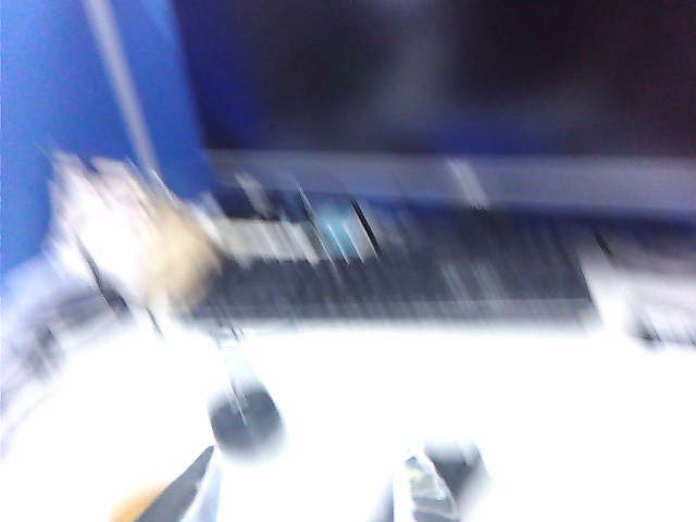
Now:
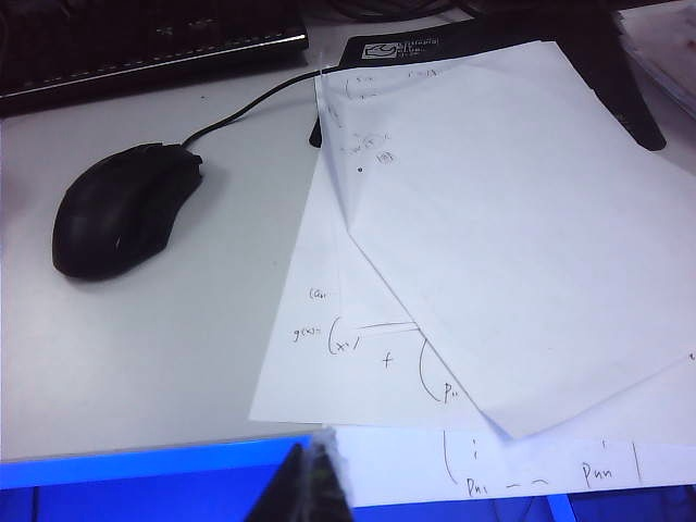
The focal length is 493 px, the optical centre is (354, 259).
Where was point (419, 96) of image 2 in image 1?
out of view
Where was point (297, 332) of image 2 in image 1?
out of view
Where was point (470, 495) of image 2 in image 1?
out of view
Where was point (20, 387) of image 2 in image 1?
out of view
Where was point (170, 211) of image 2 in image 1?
out of view
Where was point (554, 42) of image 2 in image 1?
out of view
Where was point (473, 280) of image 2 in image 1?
out of view
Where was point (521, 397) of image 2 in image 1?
out of view
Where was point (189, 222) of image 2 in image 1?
out of view
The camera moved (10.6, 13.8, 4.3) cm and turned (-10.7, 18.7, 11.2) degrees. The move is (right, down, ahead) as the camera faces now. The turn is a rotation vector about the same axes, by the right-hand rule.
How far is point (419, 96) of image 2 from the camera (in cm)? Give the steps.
In image 1: out of view, so can't triangulate
Depth by eye ≈ 41.1 cm
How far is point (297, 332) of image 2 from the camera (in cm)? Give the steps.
In image 1: out of view, so can't triangulate
Depth by eye ≈ 24.9 cm
